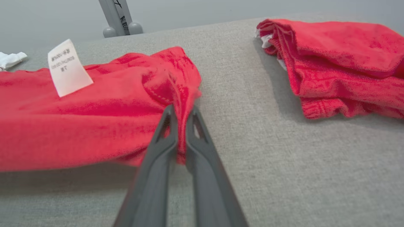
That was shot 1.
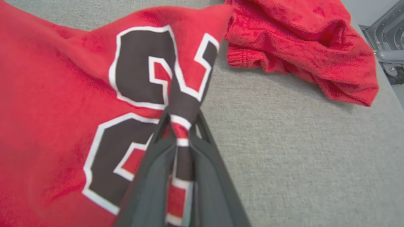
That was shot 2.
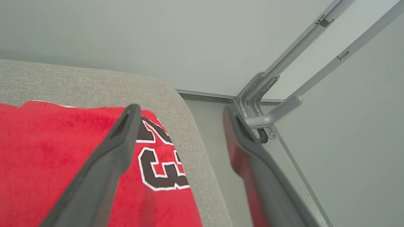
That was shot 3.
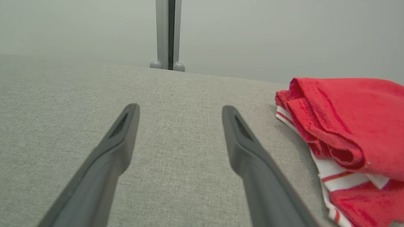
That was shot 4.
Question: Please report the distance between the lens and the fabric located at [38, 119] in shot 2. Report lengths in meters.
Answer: Approximately 0.13 meters.

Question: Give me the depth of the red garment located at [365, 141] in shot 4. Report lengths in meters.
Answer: Approximately 0.18 meters.

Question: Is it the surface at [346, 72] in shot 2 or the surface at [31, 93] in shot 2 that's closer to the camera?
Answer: The surface at [31, 93] in shot 2.

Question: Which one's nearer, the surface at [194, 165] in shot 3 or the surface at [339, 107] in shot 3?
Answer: The surface at [194, 165] in shot 3.

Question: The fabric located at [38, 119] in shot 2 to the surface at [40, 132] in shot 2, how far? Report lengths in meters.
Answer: Approximately 0.01 meters.

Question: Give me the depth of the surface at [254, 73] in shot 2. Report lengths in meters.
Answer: Approximately 0.20 meters.

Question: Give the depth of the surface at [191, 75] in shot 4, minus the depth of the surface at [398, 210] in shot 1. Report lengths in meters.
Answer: 0.23 meters.

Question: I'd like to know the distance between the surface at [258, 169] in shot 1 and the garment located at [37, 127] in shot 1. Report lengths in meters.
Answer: Approximately 0.15 meters.

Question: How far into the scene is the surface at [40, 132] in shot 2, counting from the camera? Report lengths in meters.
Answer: Approximately 0.13 meters.

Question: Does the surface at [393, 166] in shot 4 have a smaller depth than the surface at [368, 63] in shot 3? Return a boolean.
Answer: True

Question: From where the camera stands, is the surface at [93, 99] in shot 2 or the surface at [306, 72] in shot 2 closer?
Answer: The surface at [93, 99] in shot 2.

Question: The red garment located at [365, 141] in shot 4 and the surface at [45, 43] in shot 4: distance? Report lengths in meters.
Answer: Approximately 0.84 meters.

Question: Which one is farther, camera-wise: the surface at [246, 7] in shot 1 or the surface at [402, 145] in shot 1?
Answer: The surface at [246, 7] in shot 1.

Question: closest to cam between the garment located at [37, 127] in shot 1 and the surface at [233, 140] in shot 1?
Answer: The garment located at [37, 127] in shot 1.

